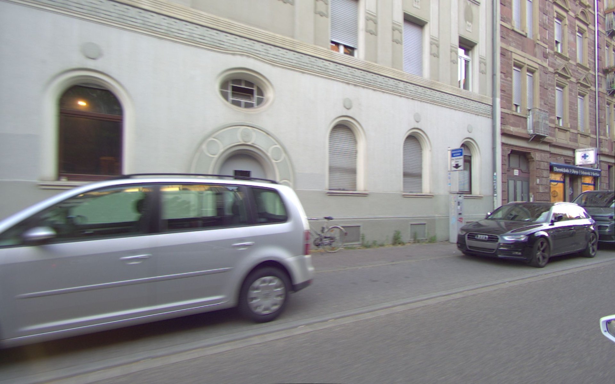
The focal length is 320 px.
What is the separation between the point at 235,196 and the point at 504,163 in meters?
13.7

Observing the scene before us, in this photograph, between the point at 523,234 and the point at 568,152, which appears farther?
the point at 568,152

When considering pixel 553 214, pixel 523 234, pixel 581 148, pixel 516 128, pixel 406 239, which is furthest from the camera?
pixel 581 148

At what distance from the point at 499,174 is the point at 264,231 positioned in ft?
41.3

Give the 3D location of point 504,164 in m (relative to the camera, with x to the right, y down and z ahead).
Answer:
(8.54, -1.26, 13.81)

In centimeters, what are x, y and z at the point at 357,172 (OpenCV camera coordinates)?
(147, -64, 964)

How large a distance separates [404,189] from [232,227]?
26.7 ft

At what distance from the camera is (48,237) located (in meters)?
2.63

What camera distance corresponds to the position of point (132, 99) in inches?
255

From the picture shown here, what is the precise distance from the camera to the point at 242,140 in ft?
25.2

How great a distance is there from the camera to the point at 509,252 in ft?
22.7

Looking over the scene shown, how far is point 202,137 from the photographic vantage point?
7139 mm

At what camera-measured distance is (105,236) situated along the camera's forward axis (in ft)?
9.74

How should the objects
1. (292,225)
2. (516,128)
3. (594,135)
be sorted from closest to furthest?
(292,225), (516,128), (594,135)

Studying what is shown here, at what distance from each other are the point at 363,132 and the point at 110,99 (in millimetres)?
6522

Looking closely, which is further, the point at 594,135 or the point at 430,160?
the point at 594,135

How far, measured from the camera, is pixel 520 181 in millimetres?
14323

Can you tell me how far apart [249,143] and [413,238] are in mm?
6167

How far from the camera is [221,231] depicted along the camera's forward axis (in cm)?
341

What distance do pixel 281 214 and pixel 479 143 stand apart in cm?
1157

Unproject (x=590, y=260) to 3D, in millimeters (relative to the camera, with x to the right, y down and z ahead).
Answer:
(6795, 1531, 7638)

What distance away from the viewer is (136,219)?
3036 millimetres

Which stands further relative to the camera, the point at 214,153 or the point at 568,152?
the point at 568,152
